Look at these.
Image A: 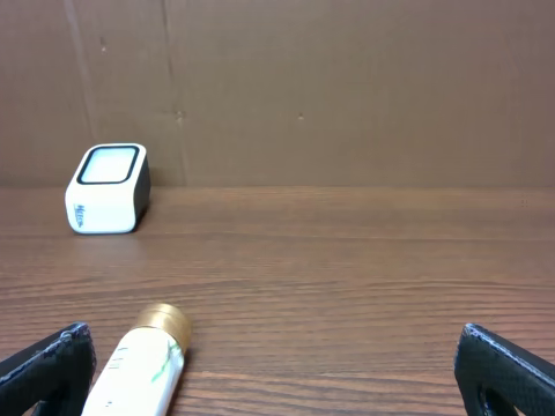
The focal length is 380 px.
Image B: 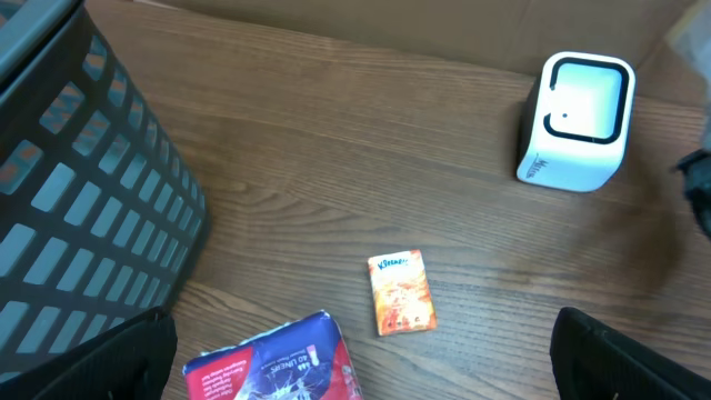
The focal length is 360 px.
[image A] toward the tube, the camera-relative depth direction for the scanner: closer
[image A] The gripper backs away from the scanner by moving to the right.
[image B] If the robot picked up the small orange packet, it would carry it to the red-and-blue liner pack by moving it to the left in the frame.
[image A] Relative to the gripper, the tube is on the left.
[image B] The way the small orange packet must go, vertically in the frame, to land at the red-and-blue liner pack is down.
